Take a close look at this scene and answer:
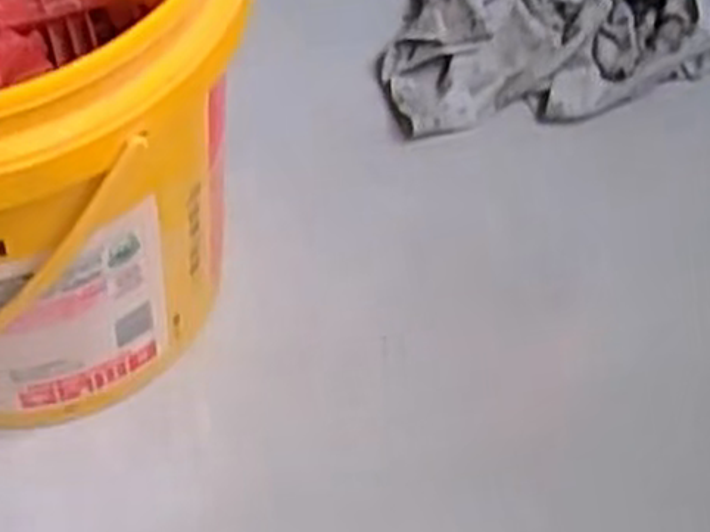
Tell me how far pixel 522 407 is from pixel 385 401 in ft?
0.22

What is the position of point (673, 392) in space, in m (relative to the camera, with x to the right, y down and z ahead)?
(0.158, 0.063, 0.578)

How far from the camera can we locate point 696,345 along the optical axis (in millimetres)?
594

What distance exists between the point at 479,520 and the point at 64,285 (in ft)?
0.75

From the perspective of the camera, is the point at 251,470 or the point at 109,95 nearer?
the point at 109,95

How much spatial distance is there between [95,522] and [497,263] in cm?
25.5

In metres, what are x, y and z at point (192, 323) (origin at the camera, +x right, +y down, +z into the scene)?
(-0.084, 0.030, 0.575)

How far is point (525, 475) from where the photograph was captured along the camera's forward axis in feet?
1.83

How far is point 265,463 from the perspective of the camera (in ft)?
1.85

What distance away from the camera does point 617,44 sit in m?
0.73

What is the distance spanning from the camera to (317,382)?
1.912 ft

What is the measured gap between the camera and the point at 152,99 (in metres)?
0.41

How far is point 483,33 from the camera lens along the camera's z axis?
28.25 inches

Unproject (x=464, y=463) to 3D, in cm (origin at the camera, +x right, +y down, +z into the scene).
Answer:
(5.3, 9.7, 56.2)

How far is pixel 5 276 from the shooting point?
44.3 cm

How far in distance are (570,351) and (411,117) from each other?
0.604ft

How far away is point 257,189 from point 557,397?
0.21m

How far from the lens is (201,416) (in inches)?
22.59

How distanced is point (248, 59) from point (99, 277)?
298mm

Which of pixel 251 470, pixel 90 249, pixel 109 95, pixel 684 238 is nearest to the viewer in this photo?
pixel 109 95

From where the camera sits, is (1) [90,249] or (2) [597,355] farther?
(2) [597,355]

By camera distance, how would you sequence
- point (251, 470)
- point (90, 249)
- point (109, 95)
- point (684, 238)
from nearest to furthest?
point (109, 95)
point (90, 249)
point (251, 470)
point (684, 238)

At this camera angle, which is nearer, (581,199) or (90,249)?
(90,249)
